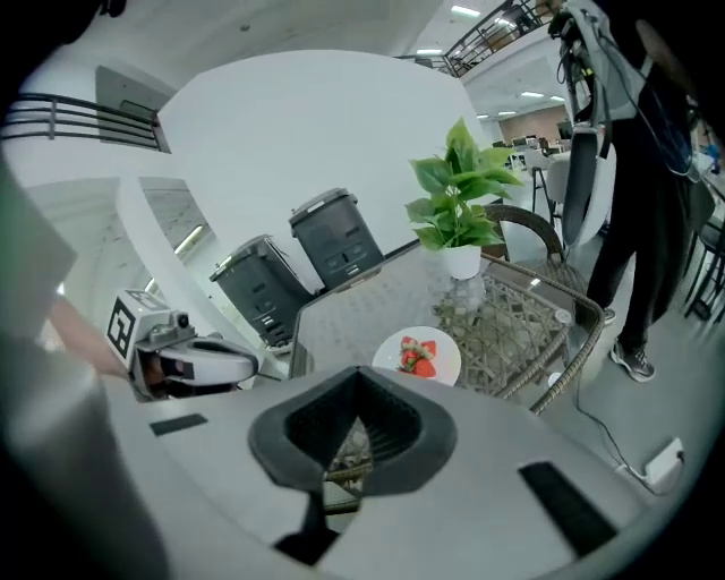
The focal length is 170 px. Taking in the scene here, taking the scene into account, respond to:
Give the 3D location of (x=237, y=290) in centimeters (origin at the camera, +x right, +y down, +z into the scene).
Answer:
(-108.6, 3.0, 129.7)

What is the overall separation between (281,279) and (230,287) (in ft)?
1.53

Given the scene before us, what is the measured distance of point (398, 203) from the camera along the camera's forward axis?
5.456 feet

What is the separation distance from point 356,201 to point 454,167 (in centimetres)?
122.8

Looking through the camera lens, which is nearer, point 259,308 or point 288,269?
point 259,308

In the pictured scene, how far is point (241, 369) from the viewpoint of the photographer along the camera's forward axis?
5.77 inches

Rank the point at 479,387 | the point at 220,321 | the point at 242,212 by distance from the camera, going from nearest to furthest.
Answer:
the point at 479,387, the point at 220,321, the point at 242,212

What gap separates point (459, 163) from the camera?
0.733 feet

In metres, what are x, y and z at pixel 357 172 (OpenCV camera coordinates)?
(-0.048, -1.141, 1.520)

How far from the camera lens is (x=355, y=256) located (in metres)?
1.40

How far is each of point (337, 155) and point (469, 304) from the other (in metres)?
1.80

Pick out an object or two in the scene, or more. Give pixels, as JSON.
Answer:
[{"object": "person", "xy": [651, 181]}]

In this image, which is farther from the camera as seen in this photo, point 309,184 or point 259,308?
point 309,184

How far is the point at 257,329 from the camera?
1483mm

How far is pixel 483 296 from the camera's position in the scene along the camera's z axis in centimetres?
33.4

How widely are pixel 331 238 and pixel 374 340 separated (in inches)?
43.05

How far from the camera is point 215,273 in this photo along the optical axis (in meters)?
1.19

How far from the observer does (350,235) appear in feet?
4.36
